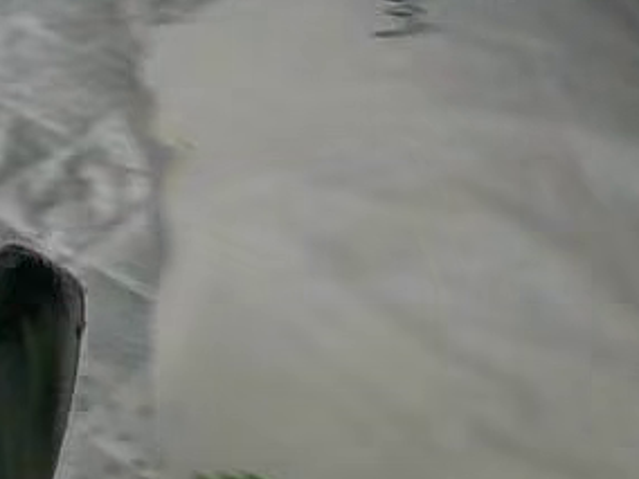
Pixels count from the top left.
The depth of the spot at pixel [311, 237] is 15.6 in.
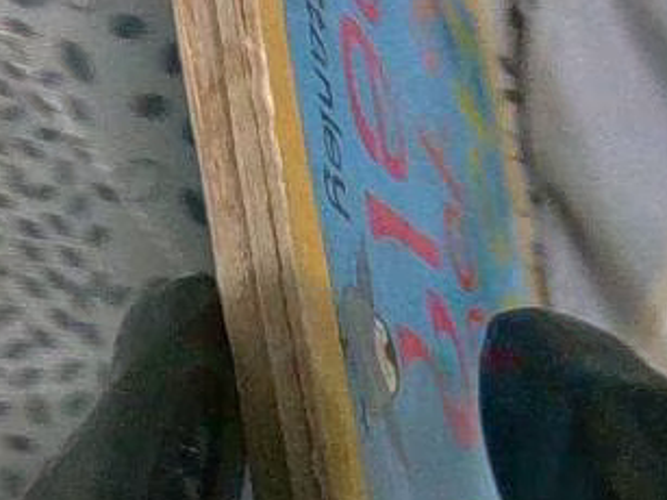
The depth of the spot at pixel [31, 14] is 6.0 in.
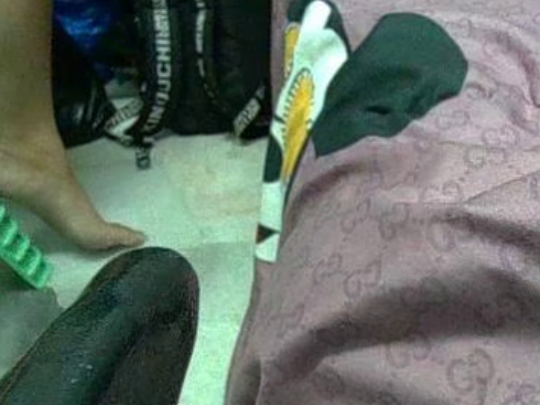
The depth of the spot at pixel [362, 194] is 10.3 in.
